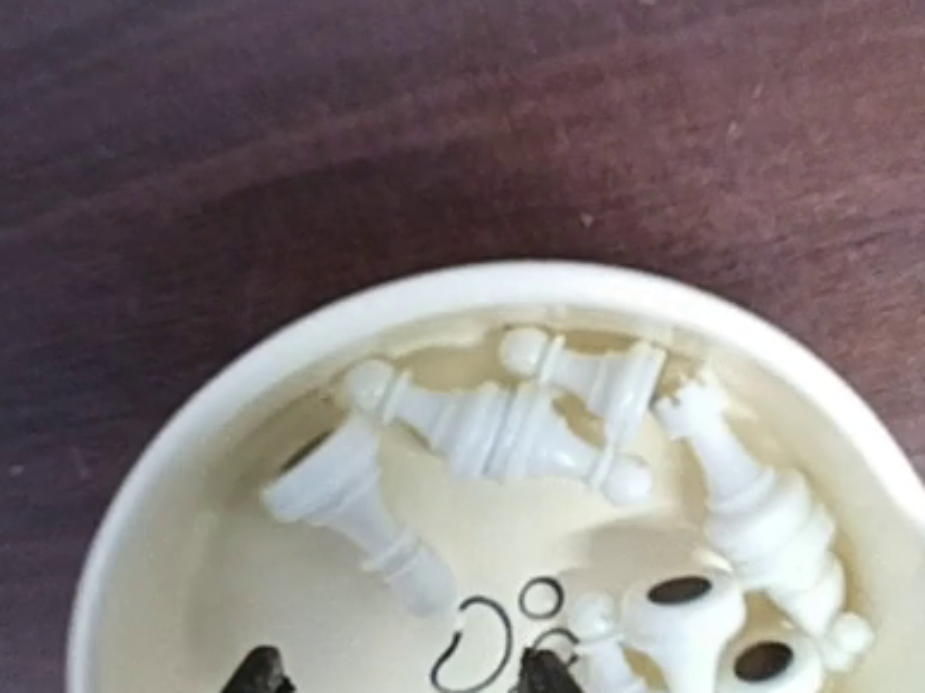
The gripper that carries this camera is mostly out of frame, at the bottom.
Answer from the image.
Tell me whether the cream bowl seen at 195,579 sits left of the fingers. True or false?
true
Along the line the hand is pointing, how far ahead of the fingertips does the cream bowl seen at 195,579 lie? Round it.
~0.02 metres
